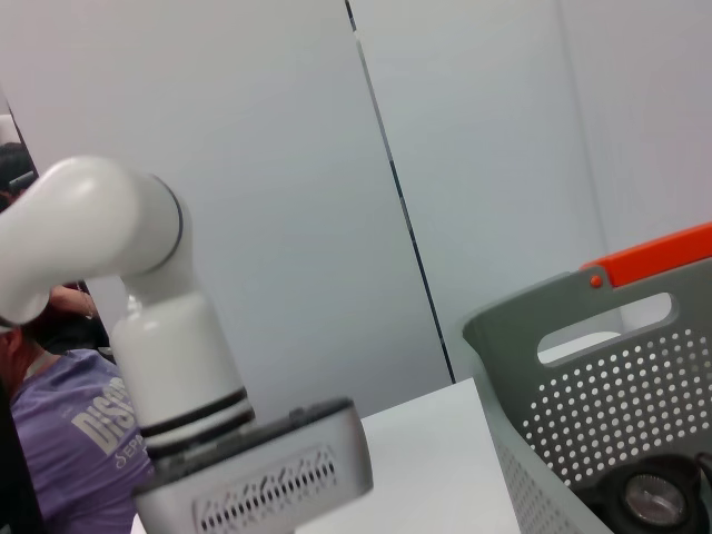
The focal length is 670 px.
Q1. From where the camera sits, does the spot at pixel <506, 181> lie nearer than the spot at pixel <141, 348>? Format: JSON
A1. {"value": false}

Q2. How far off is the spot at pixel <617, 166> from the spot at pixel <506, 181>? I need it in cm. Format: JSON
A2. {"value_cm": 12.6}

Q3. How much is the distance from the spot at pixel <141, 348> to the spot at pixel <636, 145>? I need it in cm. Format: JSON
A3. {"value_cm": 55.4}

Q4. Distance of the spot at pixel <617, 166> from the lens? I need it in cm. Format: JSON
A4. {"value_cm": 74.9}

Q5. How far is the spot at pixel <167, 138> from me, looking through this camera? I need it in cm. Format: JSON
A5. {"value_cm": 75.8}

Q6. What's the camera depth reading for the spot at pixel <248, 477>? I need it in cm. Format: JSON
A6. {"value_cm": 36.3}

